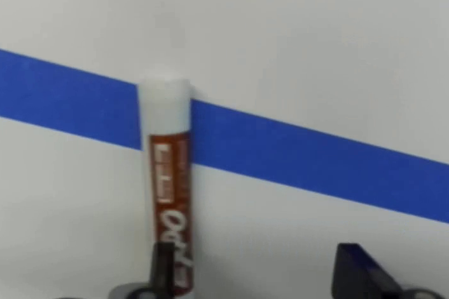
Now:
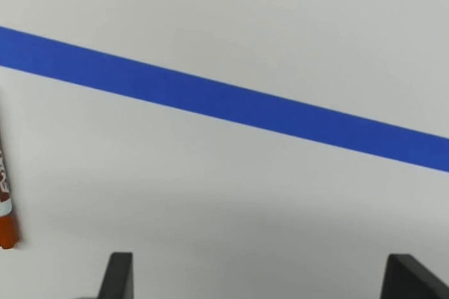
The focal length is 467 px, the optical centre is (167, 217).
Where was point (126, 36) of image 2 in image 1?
[56, 24]
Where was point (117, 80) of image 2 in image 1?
[43, 103]
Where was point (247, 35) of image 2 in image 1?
[269, 25]
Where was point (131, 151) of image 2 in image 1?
[73, 222]
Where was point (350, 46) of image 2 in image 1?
[447, 47]
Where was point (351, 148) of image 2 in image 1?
[441, 219]
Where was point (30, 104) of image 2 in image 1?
out of view
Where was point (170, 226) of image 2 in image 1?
out of view
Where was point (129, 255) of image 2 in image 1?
on the gripper
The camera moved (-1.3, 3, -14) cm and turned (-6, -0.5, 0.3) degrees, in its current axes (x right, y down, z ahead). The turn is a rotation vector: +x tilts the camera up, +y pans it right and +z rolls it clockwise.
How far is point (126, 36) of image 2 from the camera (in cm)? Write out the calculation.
In image 1: (56, 24)
Lens distortion: small
Without the rotation = (56, 24) rotated by (6, 0.5, -0.3) degrees = (54, -35)
Shift in x = 54 - 126 = -72 px
Pixels from centre = 54 - 167 = -113 px
Depth = (focal length × move right - pixels from centre × move ahead) / shift = (467 × (-1.3) - (-113) × (-14)) / (-72) = (-607.1 - 1582) / (-72) = -2189.1 / (-72) = 30.4 cm
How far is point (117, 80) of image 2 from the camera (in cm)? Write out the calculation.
In image 1: (43, 103)
Lens distortion: small
Without the rotation = (43, 103) rotated by (6, 0.5, -0.3) degrees = (43, 51)
Shift in x = 43 - 117 = -74 px
Pixels from centre = 43 - 167 = -124 px
Depth = (focal length × move right - pixels from centre × move ahead) / shift = (467 × (-1.3) - (-124) × (-14)) / (-74) = (-607.1 - 1736) / (-74) = -2343.1 / (-74) = 31.7 cm
